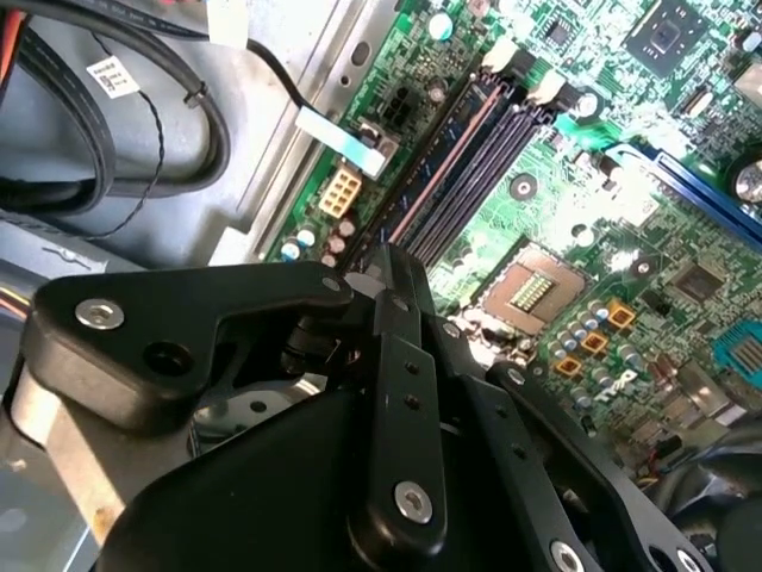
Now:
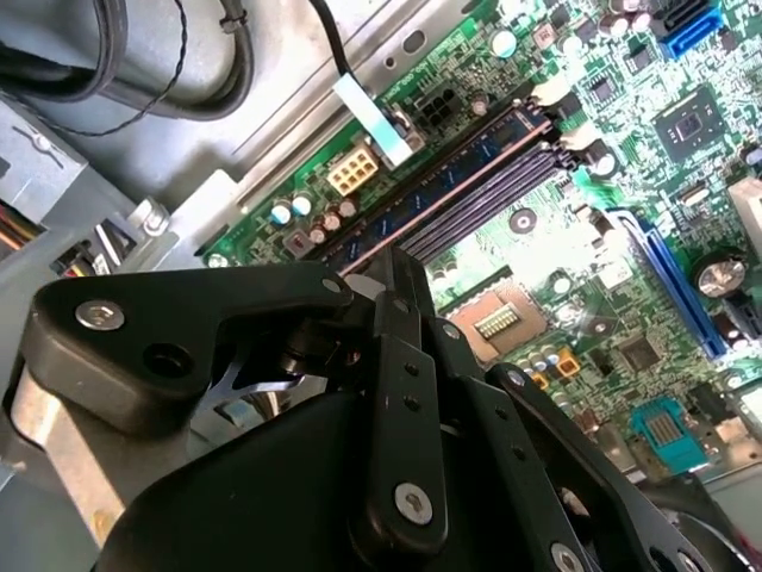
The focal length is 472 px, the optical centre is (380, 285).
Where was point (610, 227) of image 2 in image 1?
[615, 165]
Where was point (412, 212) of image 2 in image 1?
[401, 214]
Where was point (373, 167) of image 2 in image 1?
[356, 183]
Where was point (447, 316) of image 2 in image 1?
[479, 300]
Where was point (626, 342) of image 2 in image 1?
[678, 275]
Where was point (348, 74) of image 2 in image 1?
[304, 107]
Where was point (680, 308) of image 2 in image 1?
[724, 224]
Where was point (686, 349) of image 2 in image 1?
[750, 264]
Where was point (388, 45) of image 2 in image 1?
[338, 66]
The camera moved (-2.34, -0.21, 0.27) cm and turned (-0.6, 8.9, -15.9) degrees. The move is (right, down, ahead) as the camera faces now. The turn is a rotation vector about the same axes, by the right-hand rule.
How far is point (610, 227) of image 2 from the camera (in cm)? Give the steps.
In image 1: (615, 165)
Lens distortion: small
Corrected for the turn = (615, 165) rotated by (0.6, -8.9, 15.9) degrees = (553, 223)
Parallax in x = 553 - 610 = -57 px
Pixels from centre = 553 - 380 = 173 px
Depth = (focal length * move right - pixels from centre * move ahead) / parallax = (472 * (-2.34) - 173 * 0.27) / (-57) = (-1104.48 - 46.71) / (-57) = -1151.19 / (-57) = 20.2 cm
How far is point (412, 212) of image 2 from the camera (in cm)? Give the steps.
In image 1: (401, 214)
Lens distortion: small
Corrected for the turn = (401, 214) rotated by (0.6, -8.9, 15.9) degrees = (348, 207)
Parallax in x = 348 - 412 = -64 px
Pixels from centre = 348 - 380 = -32 px
Depth = (focal length * move right - pixels from centre * move ahead) / parallax = (472 * (-2.34) - (-32) * 0.27) / (-64) = (-1104.48 - (-8.64)) / (-64) = -1095.84 / (-64) = 17.1 cm
